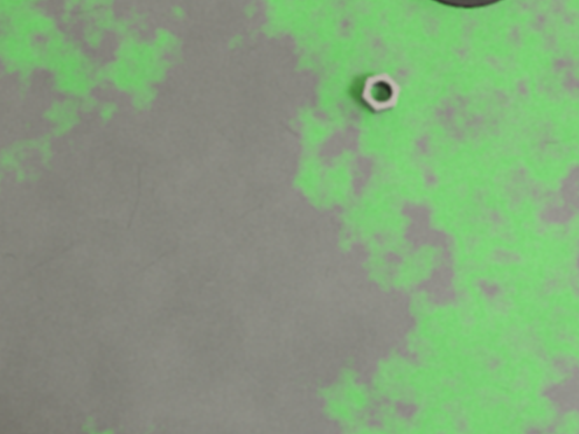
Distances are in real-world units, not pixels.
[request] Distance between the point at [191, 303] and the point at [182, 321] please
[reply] 1.1 centimetres
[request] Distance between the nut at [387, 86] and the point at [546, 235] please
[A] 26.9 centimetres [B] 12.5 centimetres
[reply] B
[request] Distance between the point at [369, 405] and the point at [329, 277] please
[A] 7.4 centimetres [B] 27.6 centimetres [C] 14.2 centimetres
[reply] A
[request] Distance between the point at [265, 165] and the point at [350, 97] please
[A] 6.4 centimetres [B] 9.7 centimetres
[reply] A
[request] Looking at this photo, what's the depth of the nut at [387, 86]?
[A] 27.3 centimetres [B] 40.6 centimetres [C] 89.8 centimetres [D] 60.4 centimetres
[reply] B
